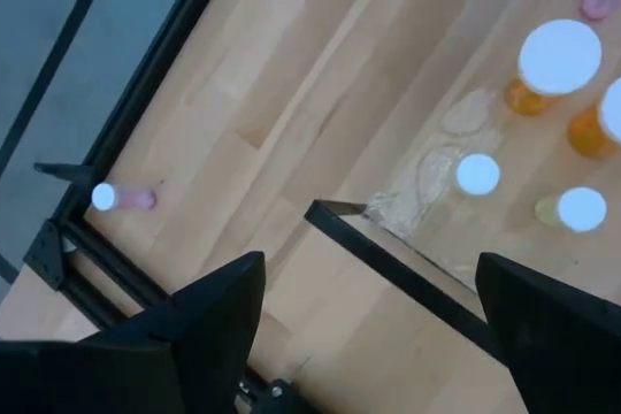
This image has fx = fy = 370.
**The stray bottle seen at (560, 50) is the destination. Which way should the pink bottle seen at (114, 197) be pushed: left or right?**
right

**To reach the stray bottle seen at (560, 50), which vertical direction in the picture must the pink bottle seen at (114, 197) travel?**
up

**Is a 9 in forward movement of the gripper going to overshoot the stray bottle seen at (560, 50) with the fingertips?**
yes

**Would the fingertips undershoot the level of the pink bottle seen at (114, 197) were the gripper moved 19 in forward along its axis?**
no

